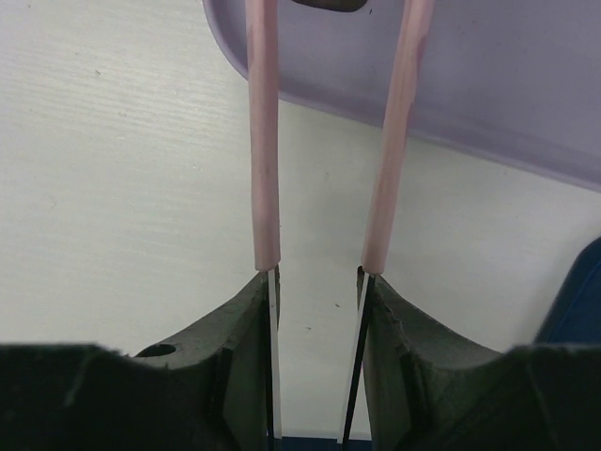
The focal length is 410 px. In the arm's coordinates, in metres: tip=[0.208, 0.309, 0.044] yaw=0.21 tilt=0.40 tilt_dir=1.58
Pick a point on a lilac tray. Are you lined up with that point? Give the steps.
Lilac tray: at (571, 88)
Where the gripper would land: (311, 224)
Offset right in the picture ≈ 0.102 m
Offset up in the picture ≈ 0.058 m
Picture right, in the arm's axes = (cos(yaw), sin(yaw)) = (cos(0.21), sin(0.21)) = (0.978, 0.208)
Picture up, in the arm's axes = (-sin(yaw), cos(yaw)) = (-0.208, 0.978)
Move = offset right × picture right + offset up × picture up = 0.102 × (0.978, 0.208) + 0.058 × (-0.208, 0.978) = (0.088, 0.078) m
Goal = tip + move = (0.208, 0.309) + (0.088, 0.078) = (0.296, 0.387) m
Distance to move = √(0.088² + 0.078²) = 0.118 m
Lined up (within 0.02 m)? 0.118 ≥ 0.02, so no
